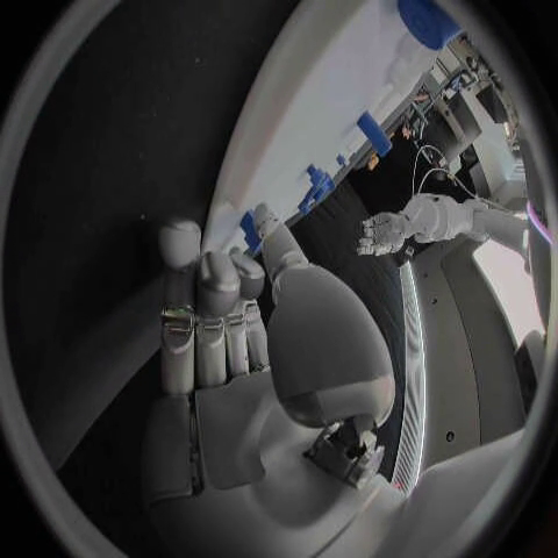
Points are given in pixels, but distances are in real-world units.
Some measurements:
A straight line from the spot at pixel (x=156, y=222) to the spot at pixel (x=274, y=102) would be 7 centimetres long.
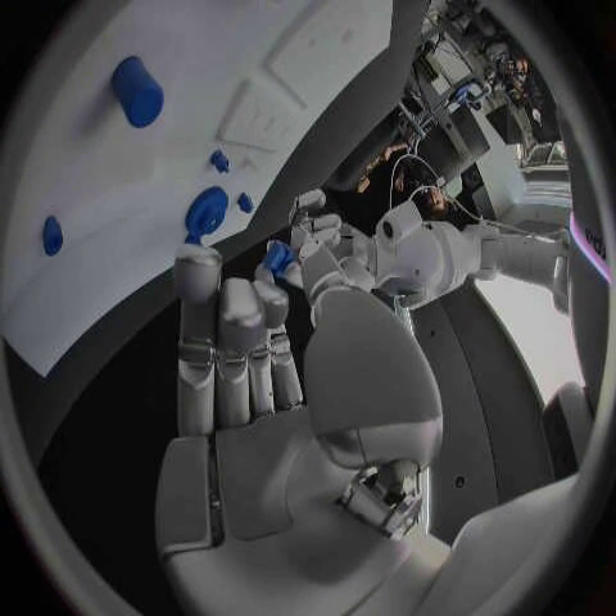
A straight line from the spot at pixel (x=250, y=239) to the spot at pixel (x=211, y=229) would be 27 centimetres long.
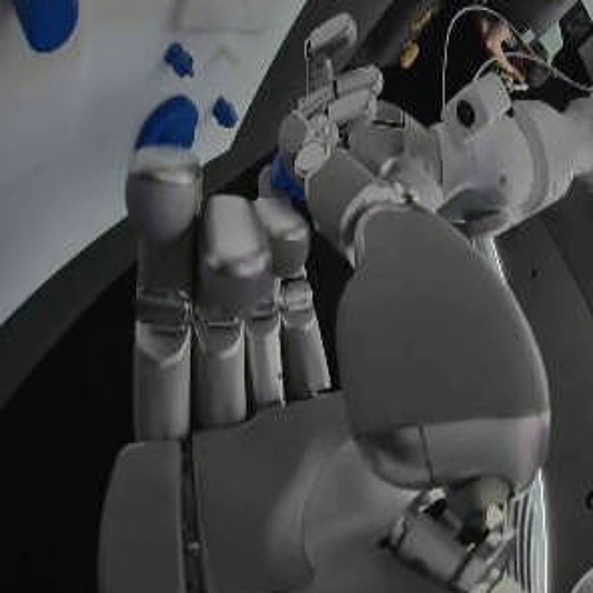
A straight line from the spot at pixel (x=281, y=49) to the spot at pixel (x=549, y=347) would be 241 centimetres long.
